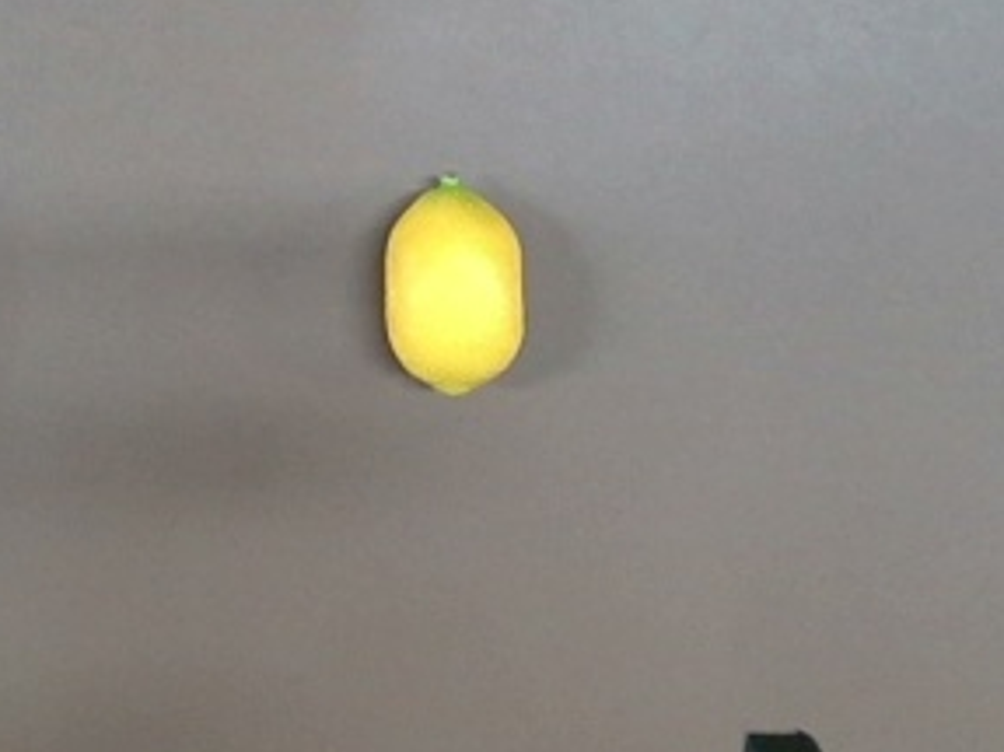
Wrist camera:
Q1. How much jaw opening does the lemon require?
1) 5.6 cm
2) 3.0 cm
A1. 1) 5.6 cm

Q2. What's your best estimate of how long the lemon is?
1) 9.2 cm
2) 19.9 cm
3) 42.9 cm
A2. 1) 9.2 cm

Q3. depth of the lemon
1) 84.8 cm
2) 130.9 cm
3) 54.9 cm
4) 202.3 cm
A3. 3) 54.9 cm

